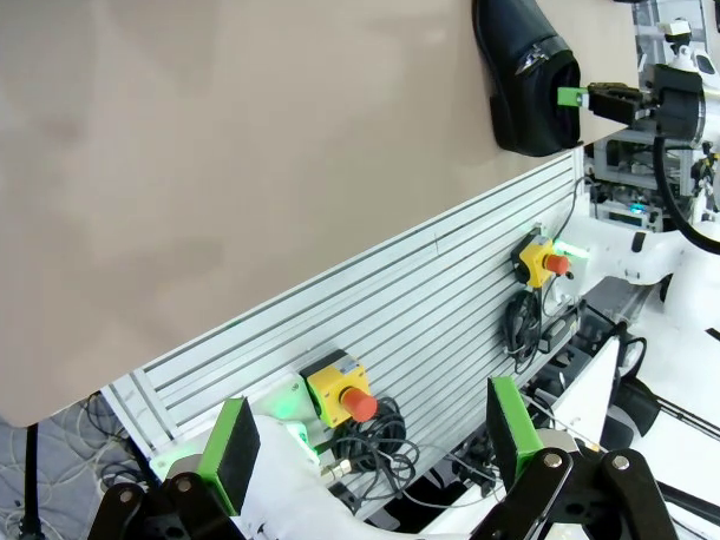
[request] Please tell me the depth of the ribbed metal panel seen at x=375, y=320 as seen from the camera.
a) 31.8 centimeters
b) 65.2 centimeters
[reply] b)
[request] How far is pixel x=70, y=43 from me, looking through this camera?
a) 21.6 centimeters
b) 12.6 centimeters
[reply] a)
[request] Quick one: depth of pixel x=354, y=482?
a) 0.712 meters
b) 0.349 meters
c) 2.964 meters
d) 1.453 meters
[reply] a)
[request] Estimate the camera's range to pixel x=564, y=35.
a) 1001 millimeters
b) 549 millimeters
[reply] b)
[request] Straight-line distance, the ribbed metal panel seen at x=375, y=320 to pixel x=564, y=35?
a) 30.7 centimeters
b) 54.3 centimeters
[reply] b)
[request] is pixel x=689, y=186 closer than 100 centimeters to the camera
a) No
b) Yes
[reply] a)
